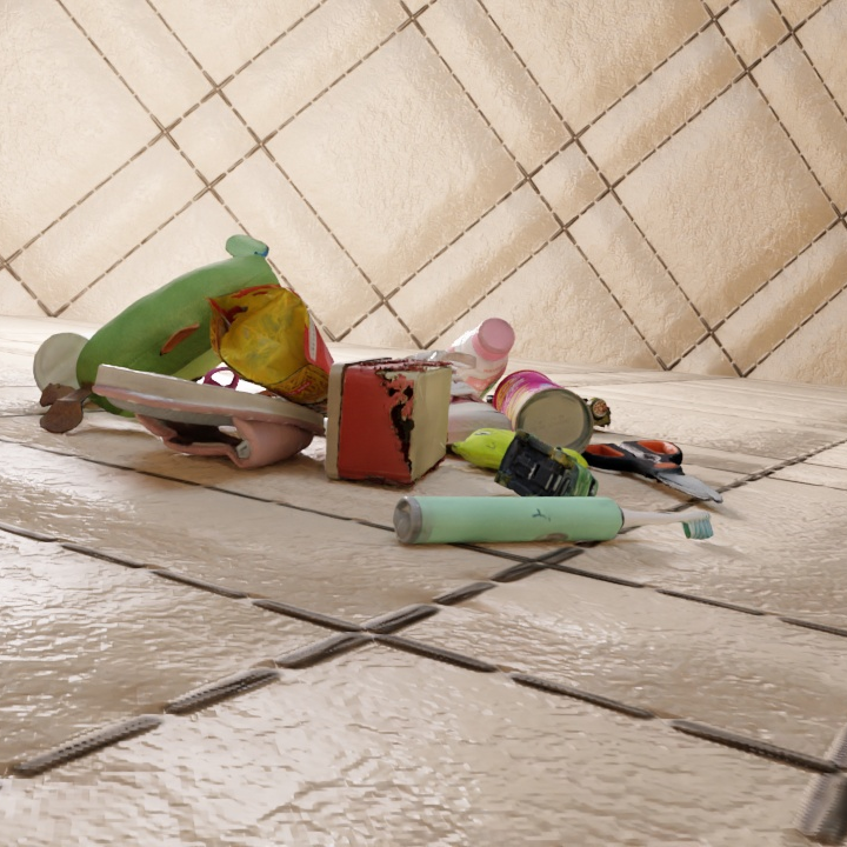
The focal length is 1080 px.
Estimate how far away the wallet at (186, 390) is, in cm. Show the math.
Opposite edges: (94, 381), (269, 412)
True span across the line of sight ≈ 16.7 cm
Span in pixels = sqrt((269 - 94)^2 + (412 - 381)^2) = 178 px
Distance = focal length * true span / span in pixels = 1080 * 16.7 / 178 = 101.3 cm
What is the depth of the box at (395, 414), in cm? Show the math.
Opposite edges: (390, 358), (390, 486)
True span across the line of sight ≈ 9.7 cm
Span in pixels = 486 - 358 = 128 px
Distance = focal length * true span / span in pixels = 1080 * 9.7 / 128 = 81.8 cm
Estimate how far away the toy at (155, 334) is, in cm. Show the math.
Opposite edges: (40, 404), (276, 273)
True span across the line of sight ≈ 23.2 cm
Span in pixels = sqrt((276 - 40)^2 + (404 - 273)^2) = 270 px
Distance = focal length * true span / span in pixels = 1080 * 23.2 / 270 = 92.8 cm
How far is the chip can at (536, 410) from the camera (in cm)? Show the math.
Opposite edges: (496, 387), (592, 430)
True span across the line of sight ≈ 10.3 cm
Span in pixels = sqrt((592 - 496)^2 + (430 - 387)^2) = 105 px
Distance = focal length * true span / span in pixels = 1080 * 10.3 / 105 = 105.9 cm
